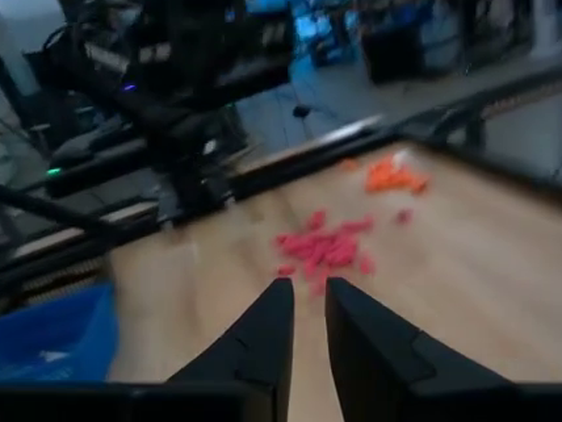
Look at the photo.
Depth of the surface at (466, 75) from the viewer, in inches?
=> 155.4 inches.
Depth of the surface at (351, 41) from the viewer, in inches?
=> 175.6 inches.
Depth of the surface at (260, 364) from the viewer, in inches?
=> 2.4 inches.
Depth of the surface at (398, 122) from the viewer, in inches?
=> 30.1 inches.
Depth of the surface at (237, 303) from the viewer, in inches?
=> 17.6 inches.
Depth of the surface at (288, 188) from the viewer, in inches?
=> 27.4 inches.
